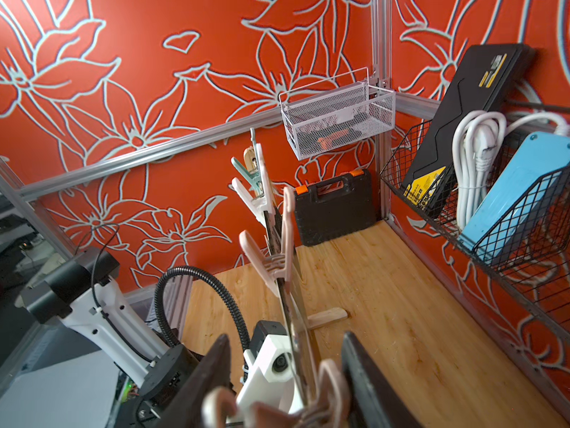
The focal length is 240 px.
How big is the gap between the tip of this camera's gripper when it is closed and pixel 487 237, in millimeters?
327

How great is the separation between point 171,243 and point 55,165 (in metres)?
0.36

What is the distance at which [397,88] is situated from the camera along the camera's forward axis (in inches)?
24.46

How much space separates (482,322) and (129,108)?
3.151 feet

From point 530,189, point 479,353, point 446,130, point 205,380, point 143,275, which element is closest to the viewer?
point 205,380

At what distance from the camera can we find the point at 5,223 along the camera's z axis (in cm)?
75.6

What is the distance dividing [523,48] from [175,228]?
2.835 ft

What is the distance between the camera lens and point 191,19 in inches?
20.98

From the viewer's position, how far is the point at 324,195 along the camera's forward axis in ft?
2.56

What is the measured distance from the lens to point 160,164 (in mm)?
681

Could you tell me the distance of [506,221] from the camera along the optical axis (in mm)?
278

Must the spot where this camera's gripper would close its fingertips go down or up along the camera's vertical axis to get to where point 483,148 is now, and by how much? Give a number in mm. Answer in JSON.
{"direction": "up", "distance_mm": 127}

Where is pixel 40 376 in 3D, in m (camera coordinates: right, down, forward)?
(-0.696, 0.430, 0.694)

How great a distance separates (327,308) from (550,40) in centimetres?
60.2

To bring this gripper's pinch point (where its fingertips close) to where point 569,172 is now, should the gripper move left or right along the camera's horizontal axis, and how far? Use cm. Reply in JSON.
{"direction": "right", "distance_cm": 31.0}

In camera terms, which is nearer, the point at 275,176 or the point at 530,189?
the point at 530,189

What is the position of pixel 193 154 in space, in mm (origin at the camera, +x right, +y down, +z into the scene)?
(-263, -159, 684)

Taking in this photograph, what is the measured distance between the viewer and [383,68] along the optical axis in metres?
0.63

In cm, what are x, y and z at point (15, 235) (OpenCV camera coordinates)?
(-86.9, 6.5, 77.9)

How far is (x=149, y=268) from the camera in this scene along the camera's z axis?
856mm

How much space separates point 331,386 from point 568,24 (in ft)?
1.48

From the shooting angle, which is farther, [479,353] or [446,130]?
[479,353]

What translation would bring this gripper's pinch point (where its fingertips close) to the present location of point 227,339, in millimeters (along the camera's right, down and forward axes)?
(-26, 1, 7)

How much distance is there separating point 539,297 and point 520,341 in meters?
0.12

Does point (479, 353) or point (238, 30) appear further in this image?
point (238, 30)

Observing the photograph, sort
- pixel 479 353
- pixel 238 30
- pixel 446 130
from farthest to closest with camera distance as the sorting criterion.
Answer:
pixel 238 30 > pixel 479 353 > pixel 446 130

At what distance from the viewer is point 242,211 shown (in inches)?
31.72
